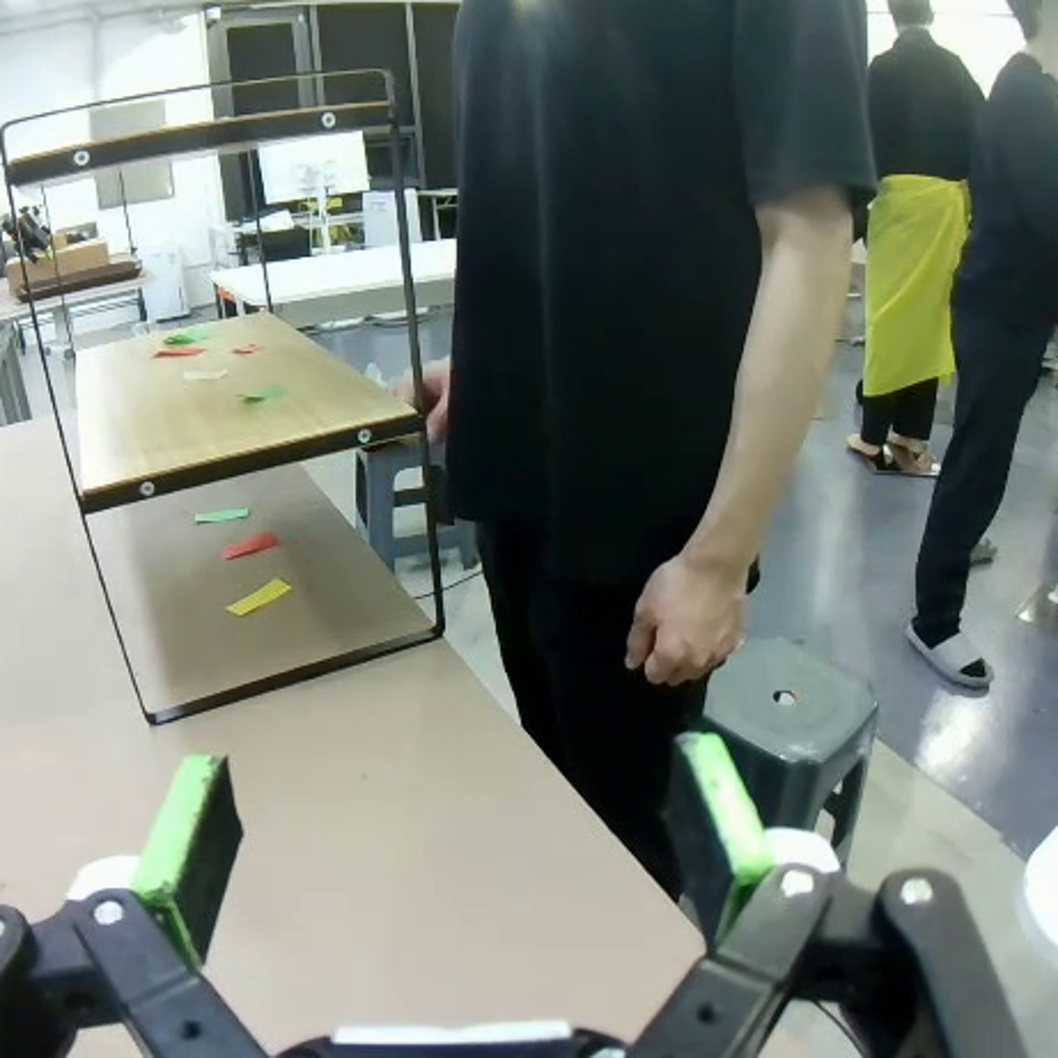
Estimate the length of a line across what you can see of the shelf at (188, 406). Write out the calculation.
Physical size ≈ 20.5 cm
Opposite edges: (77, 433), (354, 367)
Apparent size = √((354 - 77)² + (433 - 367)²) = 285 px
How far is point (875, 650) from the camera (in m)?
1.936
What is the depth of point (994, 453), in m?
1.570
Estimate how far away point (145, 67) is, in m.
5.655
